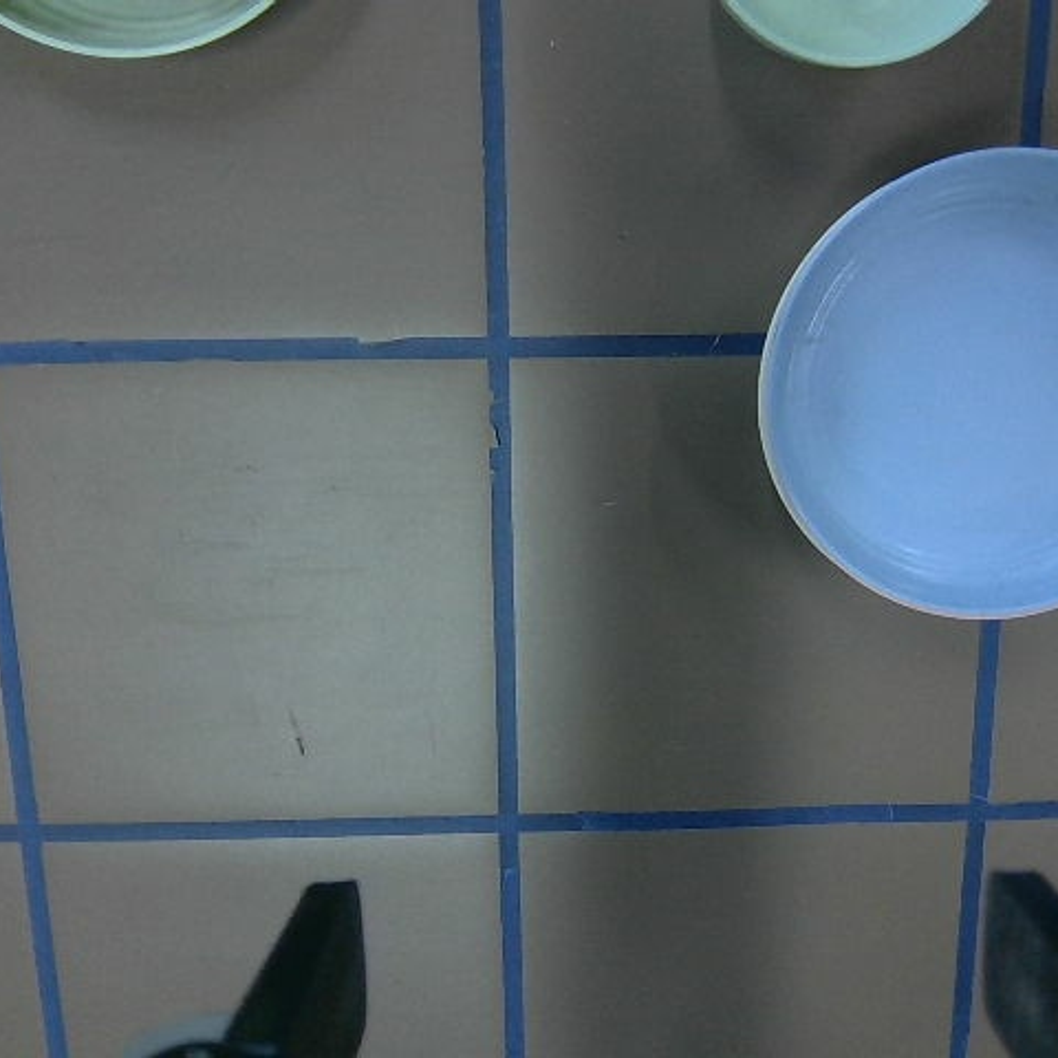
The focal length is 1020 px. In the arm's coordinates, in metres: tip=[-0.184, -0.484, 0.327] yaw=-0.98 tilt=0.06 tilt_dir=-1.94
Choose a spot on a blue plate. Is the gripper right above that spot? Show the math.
Blue plate: at (995, 380)
Spot straight below the gripper: (595, 541)
Offset right in the image ~ 0.188 m
Offset up in the image ~ 0.074 m
Image right, in the arm's axes = (cos(yaw), sin(yaw)) = (cos(-0.98), sin(-0.98)) = (0.557, -0.830)
Image up, in the arm's axes = (-sin(yaw), cos(yaw)) = (0.830, 0.557)
Move = offset right * image right + offset up * image up = 0.188 * (0.557, -0.830) + 0.074 * (0.830, 0.557) = (0.166, -0.115) m
Goal = tip + move = (-0.184, -0.484) + (0.166, -0.115) = (-0.018, -0.599) m
Distance to move = sqrt(0.166**2 + (-0.115)**2) = 0.202 m
Lined up (within 0.02 m)? 0.202 >= 0.02, so no
